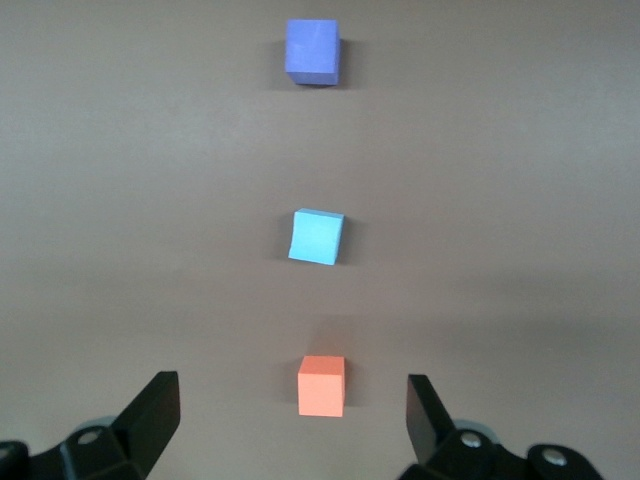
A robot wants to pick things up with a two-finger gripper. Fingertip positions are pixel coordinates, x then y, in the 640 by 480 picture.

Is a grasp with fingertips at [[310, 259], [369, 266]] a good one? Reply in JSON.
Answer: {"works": false, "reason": "finger_hits_object"}

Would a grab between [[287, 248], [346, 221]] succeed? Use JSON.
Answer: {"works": true}

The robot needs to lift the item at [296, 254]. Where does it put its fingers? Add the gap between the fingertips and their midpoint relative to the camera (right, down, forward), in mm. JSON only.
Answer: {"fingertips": [[289, 230], [347, 240]], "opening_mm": 81, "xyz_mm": [-6, -9, 528]}

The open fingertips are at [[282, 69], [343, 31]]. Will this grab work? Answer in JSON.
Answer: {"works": true}

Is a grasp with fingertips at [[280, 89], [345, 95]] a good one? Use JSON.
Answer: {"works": false, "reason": "slips"}

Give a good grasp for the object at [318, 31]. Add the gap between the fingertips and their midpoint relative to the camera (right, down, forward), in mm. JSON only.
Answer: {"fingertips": [[283, 54], [345, 56]], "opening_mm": 81, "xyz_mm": [-11, -237, 492]}

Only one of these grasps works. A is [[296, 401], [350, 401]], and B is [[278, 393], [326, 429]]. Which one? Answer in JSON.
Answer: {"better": "A", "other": "slips"}

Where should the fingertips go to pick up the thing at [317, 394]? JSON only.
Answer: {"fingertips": [[294, 383], [351, 385]]}

